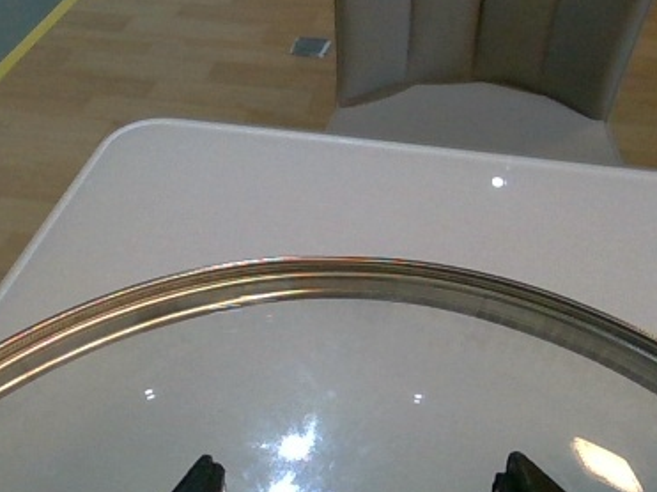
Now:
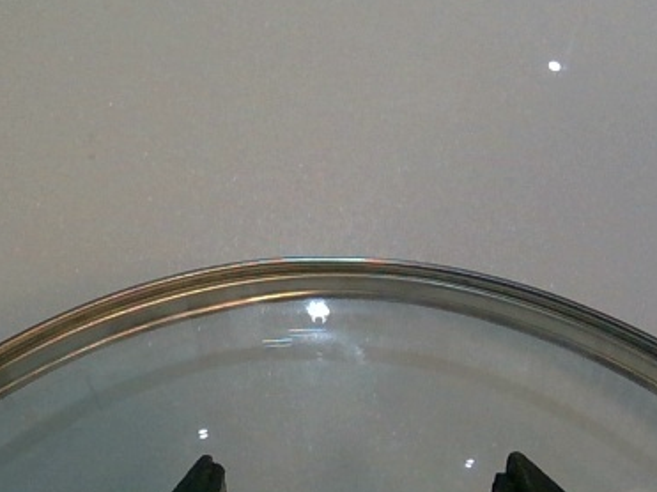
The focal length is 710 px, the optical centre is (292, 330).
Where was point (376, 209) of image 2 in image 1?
out of view
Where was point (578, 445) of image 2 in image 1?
out of view
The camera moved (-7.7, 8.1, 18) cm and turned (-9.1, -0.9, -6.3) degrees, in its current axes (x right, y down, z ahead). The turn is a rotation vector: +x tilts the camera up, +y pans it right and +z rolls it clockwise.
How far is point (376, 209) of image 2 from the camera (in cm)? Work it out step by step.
Match in image 1: out of view, so can't triangulate
Estimated depth ≈ 21.0 cm
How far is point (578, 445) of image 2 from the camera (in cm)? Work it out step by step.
Match in image 1: out of view, so can't triangulate
Estimated depth ≈ 15.9 cm
